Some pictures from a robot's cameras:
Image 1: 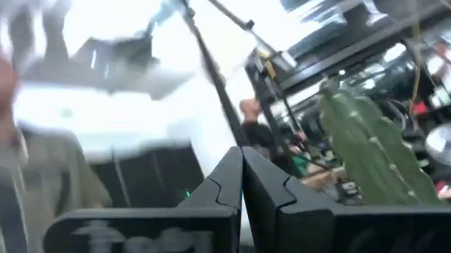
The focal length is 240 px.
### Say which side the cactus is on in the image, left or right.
right

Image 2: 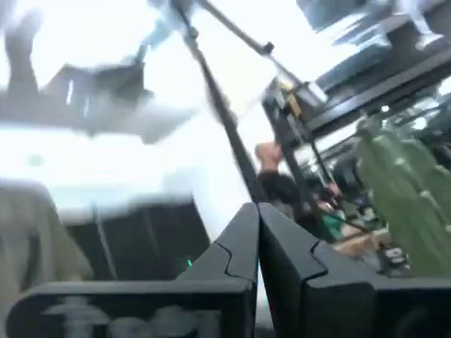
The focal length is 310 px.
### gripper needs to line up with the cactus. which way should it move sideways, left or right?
right

